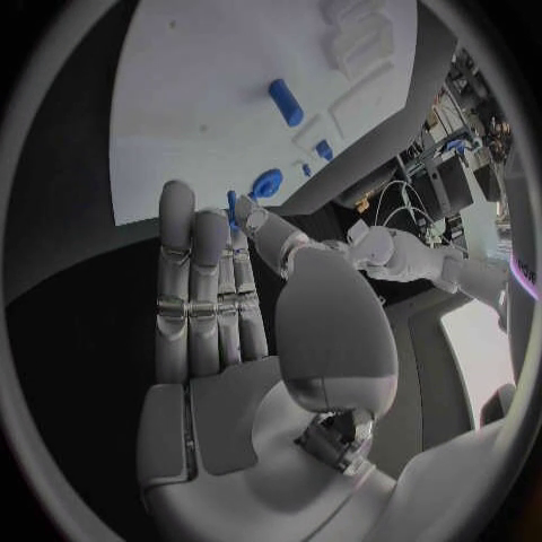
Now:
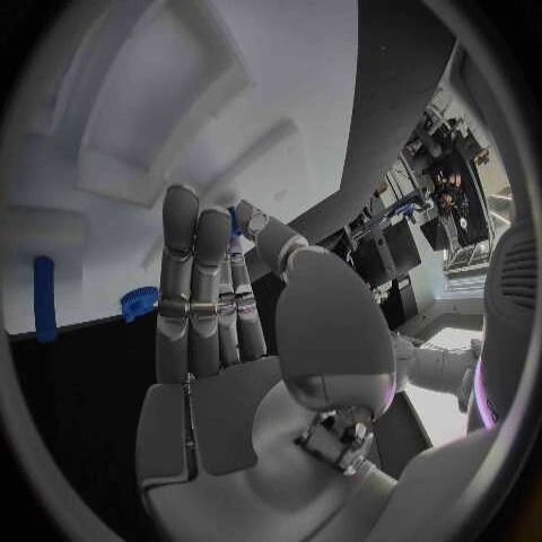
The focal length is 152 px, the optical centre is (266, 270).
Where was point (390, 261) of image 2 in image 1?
[444, 197]
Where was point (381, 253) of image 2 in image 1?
[435, 187]
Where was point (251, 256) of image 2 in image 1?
[337, 163]
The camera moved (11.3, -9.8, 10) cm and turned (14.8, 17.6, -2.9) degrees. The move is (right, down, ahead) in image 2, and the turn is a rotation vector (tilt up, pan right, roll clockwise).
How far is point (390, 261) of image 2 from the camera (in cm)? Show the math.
In image 1: (444, 197)
Lens distortion: too large to triangulate
Depth by eye ≈ 88.4 cm
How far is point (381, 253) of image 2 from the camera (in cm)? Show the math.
In image 1: (435, 187)
Lens distortion: too large to triangulate
Depth by eye ≈ 91.9 cm
